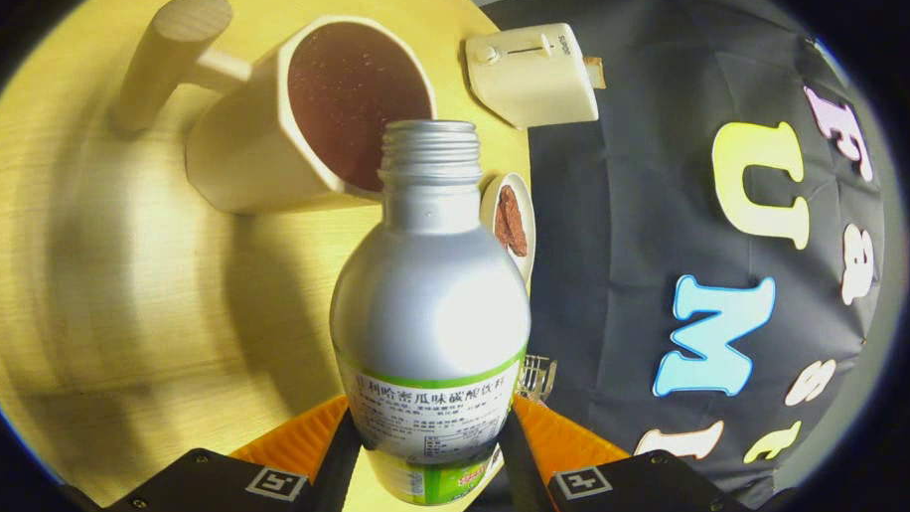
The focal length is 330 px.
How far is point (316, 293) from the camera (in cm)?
20.2
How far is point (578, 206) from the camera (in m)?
0.64
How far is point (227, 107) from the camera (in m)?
0.09
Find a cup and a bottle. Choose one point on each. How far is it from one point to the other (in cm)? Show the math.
Cup: at (263, 148), depth ~ 8.6 cm
Bottle: at (429, 316), depth ~ 7.7 cm
Difference in the image plane ~ 7.7 cm
Depth difference = 8.6 - 7.7 = 0.9 cm
Distance = sqrt(difference in the image plane**2 + depth difference**2) = sqrt(7.7**2 + 0.9**2) = 7.8 cm
